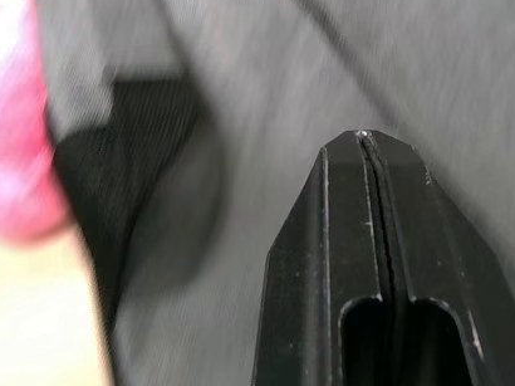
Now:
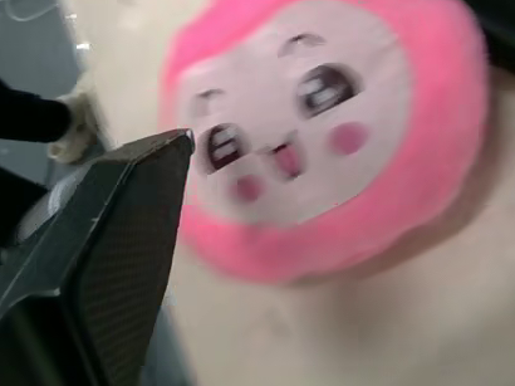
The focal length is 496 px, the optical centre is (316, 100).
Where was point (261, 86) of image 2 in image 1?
out of view
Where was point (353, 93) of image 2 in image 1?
out of view
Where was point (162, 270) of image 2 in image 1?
on the gripper
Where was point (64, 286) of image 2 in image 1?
on the gripper
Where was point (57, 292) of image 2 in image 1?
on the gripper
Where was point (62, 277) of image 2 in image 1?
on the gripper
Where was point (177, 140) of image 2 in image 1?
on the gripper
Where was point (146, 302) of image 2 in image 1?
on the gripper
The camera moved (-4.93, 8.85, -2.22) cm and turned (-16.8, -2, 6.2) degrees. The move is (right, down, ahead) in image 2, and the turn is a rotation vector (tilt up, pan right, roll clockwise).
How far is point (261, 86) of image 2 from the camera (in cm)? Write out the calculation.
In image 1: out of view, so can't triangulate
Depth by eye ≈ 13.4 cm
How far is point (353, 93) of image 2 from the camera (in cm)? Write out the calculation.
In image 1: out of view, so can't triangulate
Depth by eye ≈ 12.4 cm
